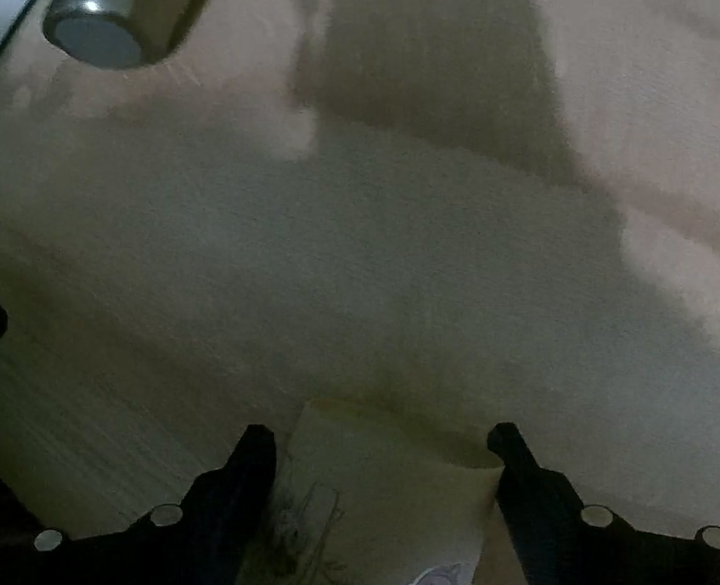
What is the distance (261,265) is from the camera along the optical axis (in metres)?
0.16

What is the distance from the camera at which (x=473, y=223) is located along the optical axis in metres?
0.14

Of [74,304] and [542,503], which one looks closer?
[542,503]

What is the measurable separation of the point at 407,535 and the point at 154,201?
0.17 meters

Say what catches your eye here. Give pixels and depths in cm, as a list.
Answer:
- stickered paper cup (359, 575): 7.7 cm

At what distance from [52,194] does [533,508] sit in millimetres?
260

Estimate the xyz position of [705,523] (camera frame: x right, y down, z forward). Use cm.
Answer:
(13.1, 8.6, 10.7)

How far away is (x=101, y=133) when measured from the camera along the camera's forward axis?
190 millimetres

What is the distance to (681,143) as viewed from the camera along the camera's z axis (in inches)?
5.09

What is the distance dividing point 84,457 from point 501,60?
25.6 cm

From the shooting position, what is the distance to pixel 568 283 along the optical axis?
0.13m

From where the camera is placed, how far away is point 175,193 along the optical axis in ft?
0.56

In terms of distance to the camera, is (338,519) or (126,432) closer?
(338,519)

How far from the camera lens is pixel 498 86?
148mm

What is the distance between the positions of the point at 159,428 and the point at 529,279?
0.15 m

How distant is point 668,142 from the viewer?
131 mm

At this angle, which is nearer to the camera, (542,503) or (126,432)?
(542,503)

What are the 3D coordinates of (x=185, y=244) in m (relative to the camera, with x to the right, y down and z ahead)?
(-0.071, -0.020, 0.166)
